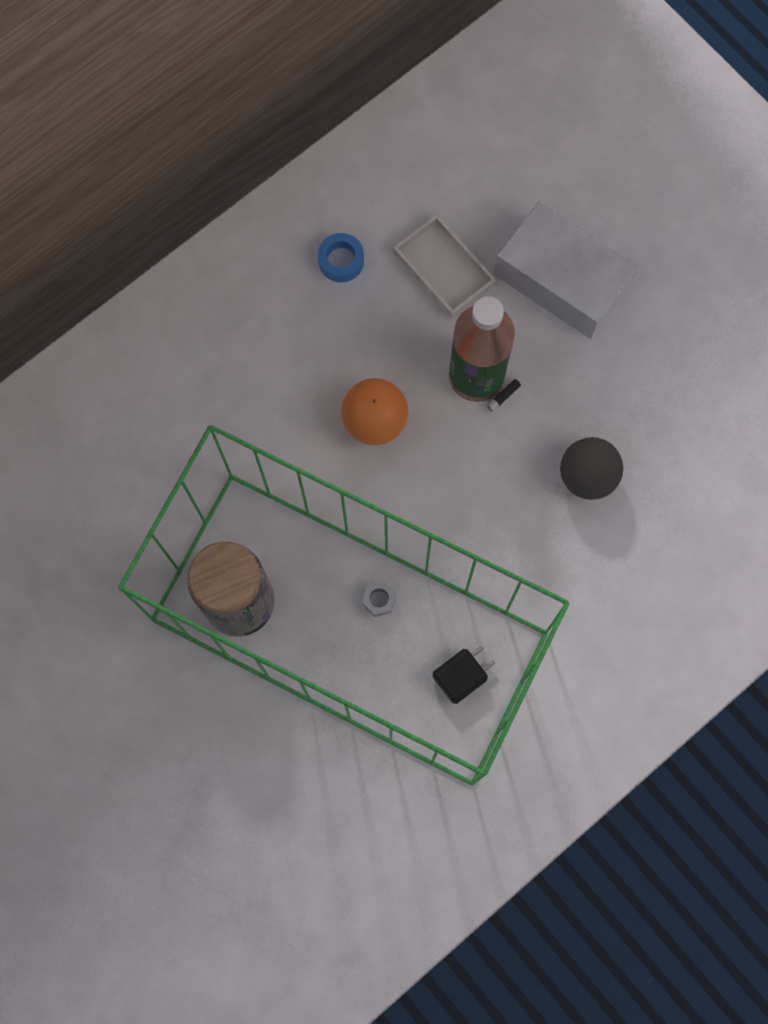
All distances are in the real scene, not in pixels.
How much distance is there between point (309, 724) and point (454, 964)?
80.5 centimetres

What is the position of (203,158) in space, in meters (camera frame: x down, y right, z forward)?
(-0.447, -0.228, 1.763)

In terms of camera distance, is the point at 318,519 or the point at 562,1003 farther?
the point at 562,1003

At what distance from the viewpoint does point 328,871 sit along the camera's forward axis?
1.420 m

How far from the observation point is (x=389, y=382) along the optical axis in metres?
1.490

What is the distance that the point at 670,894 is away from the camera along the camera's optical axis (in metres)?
2.115

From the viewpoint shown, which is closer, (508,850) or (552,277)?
(508,850)

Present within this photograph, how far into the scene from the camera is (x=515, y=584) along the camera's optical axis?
1489mm

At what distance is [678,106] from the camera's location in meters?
1.622

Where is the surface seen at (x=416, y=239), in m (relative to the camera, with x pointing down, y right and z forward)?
(-0.309, 0.037, 1.581)

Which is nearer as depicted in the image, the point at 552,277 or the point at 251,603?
the point at 251,603

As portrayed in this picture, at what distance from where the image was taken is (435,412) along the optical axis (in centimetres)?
153.5

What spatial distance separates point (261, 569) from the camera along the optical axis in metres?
1.365

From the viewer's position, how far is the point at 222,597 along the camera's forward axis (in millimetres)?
1340

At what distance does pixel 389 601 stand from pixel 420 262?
39.2 cm

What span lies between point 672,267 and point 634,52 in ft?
0.897

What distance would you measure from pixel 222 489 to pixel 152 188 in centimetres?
45.3
